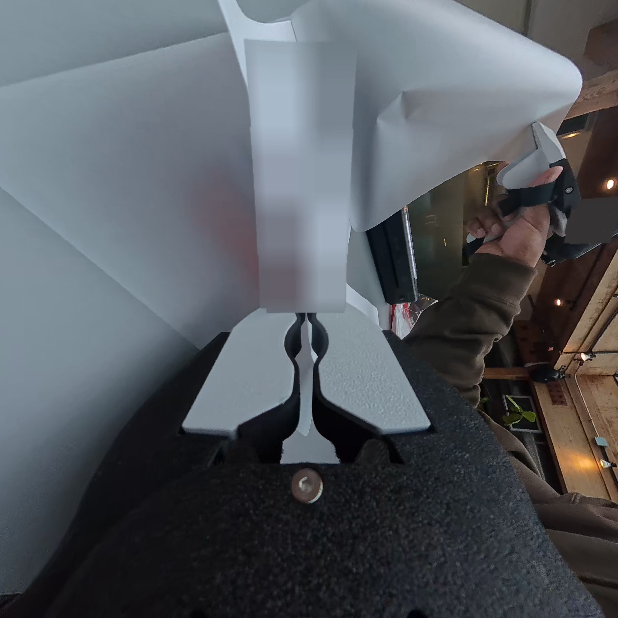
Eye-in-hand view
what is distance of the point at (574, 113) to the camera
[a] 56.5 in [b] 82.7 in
b
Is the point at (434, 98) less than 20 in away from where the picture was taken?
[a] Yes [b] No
a
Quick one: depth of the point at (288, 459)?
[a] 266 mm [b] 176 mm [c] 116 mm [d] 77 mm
b
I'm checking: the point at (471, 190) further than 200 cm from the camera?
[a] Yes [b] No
a
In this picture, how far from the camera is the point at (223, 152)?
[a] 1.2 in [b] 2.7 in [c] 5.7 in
c
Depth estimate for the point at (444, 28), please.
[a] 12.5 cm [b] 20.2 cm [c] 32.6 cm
b
